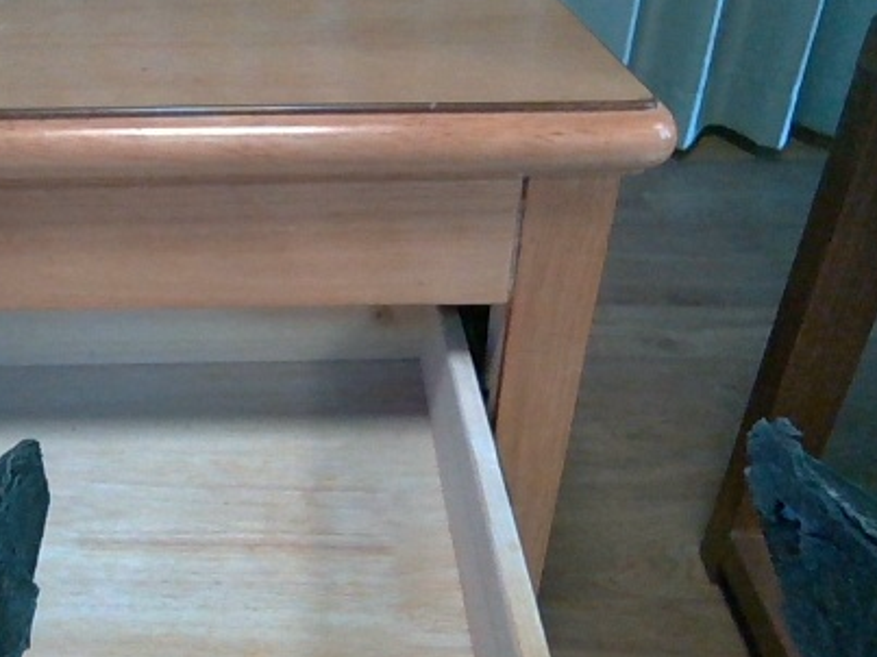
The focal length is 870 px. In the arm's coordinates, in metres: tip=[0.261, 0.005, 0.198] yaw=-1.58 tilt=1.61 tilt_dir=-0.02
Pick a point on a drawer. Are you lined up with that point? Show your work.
Drawer: pixel (286, 586)
Going straight down, the gripper lands: below the picture
Error right in the picture ≈ -0.027 m
Error up in the picture ≈ 0.187 m
Picture right, in the arm's axes = (cos(yaw), sin(yaw)) = (cos(-1.58), sin(-1.58)) = (-0.009, -1.000)
Picture up, in the arm's axes = (-sin(yaw), cos(yaw)) = (1.000, -0.009)
Move = error right × picture right + error up × picture up = -0.027 × (-0.009, -1.000) + 0.187 × (1.000, -0.009) = (0.187, 0.025) m
Goal = tip + move = (0.261, 0.005) + (0.187, 0.025) = (0.448, 0.030) m
Distance to move = √(0.187² + 0.025²) = 0.189 m
Lined up (within 0.02 m)? 0.189 ≥ 0.02, so no
